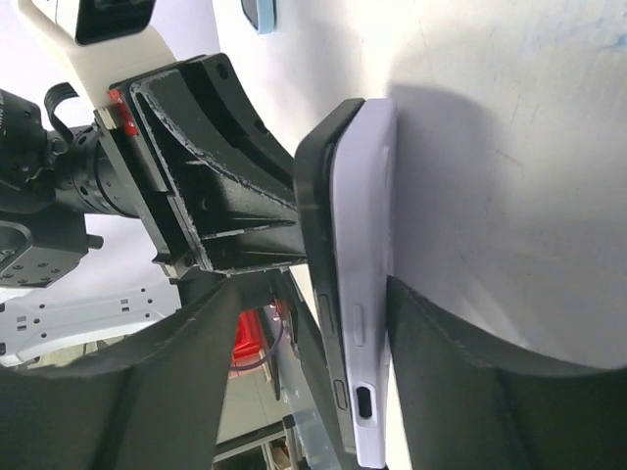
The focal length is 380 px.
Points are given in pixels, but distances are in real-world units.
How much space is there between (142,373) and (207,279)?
483 millimetres

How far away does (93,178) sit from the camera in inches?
8.08

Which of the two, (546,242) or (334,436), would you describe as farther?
(334,436)

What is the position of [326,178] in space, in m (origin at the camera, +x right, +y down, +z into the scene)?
(0.003, -0.017, 0.108)

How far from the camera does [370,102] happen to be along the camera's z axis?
146mm

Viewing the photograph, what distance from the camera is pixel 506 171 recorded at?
10.9cm

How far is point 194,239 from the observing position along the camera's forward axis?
7.67 inches

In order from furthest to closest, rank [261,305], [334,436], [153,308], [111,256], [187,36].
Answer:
[111,256]
[187,36]
[261,305]
[153,308]
[334,436]

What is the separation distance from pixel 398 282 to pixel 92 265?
0.79 metres

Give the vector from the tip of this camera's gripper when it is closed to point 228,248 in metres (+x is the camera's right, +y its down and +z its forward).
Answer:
(-0.045, -0.013, 0.056)

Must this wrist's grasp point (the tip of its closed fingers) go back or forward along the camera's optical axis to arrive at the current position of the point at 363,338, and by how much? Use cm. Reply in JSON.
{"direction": "back", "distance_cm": 2.3}

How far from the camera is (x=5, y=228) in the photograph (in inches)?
8.90

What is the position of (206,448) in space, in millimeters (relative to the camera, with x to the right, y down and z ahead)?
(-29, 56, 101)

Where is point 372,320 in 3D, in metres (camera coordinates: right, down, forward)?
(0.019, 0.026, 0.123)

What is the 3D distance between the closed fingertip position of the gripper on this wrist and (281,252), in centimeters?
5.3

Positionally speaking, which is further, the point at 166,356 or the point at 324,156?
the point at 324,156

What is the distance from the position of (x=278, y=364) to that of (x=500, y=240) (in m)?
0.85

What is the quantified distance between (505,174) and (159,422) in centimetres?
10.6

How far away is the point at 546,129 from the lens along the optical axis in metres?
0.09

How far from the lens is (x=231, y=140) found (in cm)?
18.7

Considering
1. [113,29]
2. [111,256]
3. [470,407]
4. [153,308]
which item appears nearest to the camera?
[470,407]

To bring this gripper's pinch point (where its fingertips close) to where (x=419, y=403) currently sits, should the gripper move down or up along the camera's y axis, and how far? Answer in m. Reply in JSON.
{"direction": "down", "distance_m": 0.024}

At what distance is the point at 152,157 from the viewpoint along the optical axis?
6.68 inches

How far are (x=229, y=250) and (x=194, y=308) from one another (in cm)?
9.9

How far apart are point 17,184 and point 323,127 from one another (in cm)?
17.7

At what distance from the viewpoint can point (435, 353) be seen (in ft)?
0.28
